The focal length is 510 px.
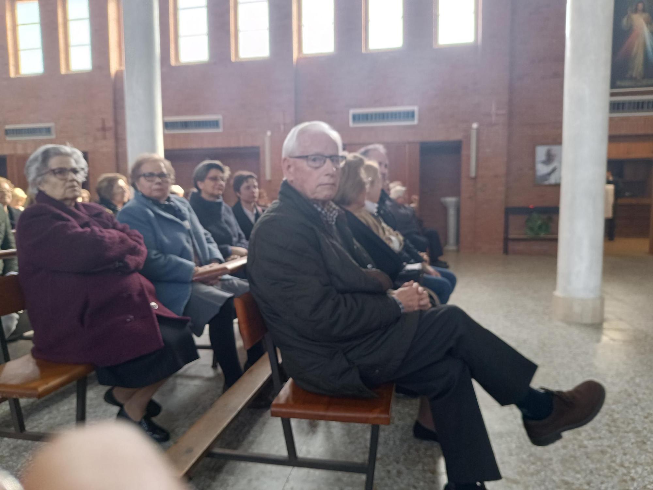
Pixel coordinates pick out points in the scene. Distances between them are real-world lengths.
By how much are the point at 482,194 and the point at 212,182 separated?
7003 millimetres

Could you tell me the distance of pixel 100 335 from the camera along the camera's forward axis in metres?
1.98

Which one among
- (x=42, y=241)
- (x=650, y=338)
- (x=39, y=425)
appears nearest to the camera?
(x=42, y=241)

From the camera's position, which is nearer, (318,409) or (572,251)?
(318,409)

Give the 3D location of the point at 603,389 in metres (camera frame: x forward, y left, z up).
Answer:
(1.82, -0.99, -0.52)

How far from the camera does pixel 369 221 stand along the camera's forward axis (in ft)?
9.07

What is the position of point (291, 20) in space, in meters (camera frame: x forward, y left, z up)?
(9.88, 0.68, 4.38)

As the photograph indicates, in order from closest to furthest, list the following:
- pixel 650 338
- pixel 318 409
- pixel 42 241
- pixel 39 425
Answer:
pixel 318 409 < pixel 42 241 < pixel 39 425 < pixel 650 338

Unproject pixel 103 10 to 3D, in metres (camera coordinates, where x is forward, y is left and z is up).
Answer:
(10.58, 4.66, 4.90)

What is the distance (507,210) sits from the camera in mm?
9484

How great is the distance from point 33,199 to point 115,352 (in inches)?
32.5

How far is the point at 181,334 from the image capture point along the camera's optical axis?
86.4 inches

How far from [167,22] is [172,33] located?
9.1 inches

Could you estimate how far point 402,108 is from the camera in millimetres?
9711

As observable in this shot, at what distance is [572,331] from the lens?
385cm

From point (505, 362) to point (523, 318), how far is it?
2802 mm

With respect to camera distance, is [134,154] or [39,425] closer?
[39,425]

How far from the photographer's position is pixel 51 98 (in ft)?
36.5

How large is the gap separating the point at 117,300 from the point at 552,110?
9137 millimetres

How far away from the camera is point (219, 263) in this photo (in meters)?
3.25

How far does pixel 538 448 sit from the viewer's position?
2129 millimetres

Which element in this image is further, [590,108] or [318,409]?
[590,108]

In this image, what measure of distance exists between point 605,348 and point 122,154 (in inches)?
401
